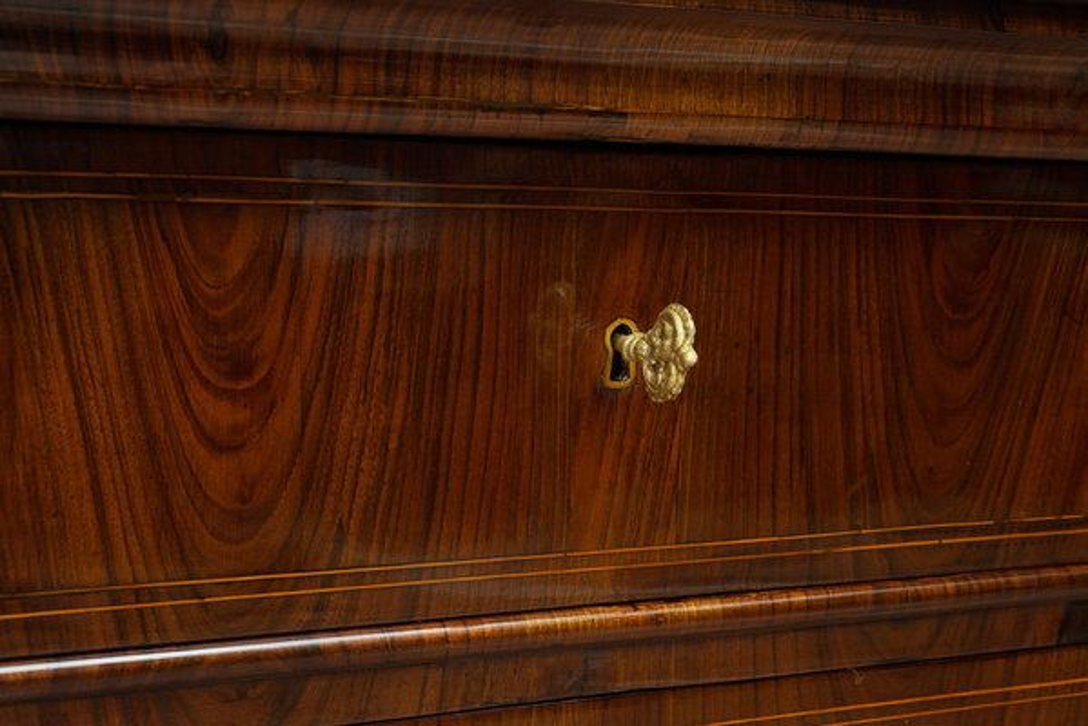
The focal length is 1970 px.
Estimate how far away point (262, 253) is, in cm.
65.1
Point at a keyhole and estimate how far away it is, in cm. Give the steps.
Position in the image: (616, 360)
Edges: (616, 389), (620, 318)
Span in pixels = sqrt((620 - 616)**2 + (389 - 318)**2) = 71 px
Real span ~ 2.5 cm
Depth = focal length * real span / span in pixels = 1970 * 2.5 / 71 = 69.4 cm
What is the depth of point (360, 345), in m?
0.666
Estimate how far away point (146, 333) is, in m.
0.643
